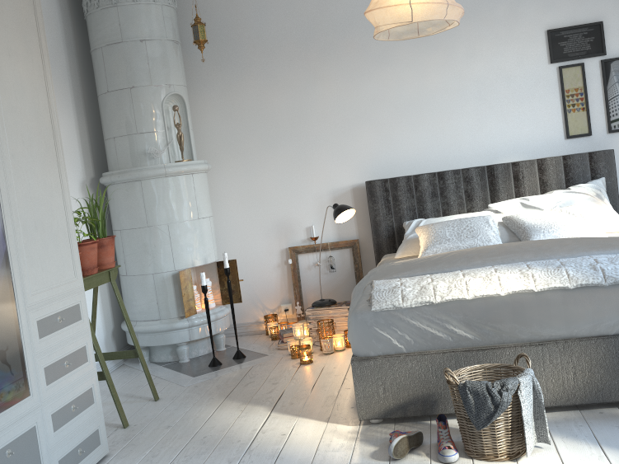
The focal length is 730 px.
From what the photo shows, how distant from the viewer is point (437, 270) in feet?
12.7

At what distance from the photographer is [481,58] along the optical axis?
5.13 meters

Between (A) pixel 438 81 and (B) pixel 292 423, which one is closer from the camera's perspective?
(B) pixel 292 423

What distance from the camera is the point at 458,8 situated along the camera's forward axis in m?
2.39

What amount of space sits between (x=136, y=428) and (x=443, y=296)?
169 centimetres

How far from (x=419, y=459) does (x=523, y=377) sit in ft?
1.70

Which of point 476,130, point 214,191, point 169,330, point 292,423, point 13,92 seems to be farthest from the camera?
point 214,191

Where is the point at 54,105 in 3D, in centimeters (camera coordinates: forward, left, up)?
(322, 113, 56)

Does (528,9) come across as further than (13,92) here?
Yes

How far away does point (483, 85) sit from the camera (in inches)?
203

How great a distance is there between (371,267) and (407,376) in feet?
7.31

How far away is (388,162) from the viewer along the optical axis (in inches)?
209

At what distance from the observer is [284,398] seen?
3867mm

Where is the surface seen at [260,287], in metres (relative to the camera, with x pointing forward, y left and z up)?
(5.56, 0.38, -0.42)

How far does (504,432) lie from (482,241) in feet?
5.99

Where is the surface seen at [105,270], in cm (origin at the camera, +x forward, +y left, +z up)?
(401, 112, -21)

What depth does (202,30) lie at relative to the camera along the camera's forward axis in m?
5.10

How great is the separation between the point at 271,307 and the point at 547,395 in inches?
109

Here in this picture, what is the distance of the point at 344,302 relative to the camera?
5.13 metres

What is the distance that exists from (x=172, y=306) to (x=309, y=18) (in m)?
2.29

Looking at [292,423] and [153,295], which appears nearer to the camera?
[292,423]

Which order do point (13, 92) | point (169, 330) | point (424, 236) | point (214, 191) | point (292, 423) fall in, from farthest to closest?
point (214, 191) > point (169, 330) > point (424, 236) > point (292, 423) > point (13, 92)

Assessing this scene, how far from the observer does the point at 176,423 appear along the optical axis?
3.68 m
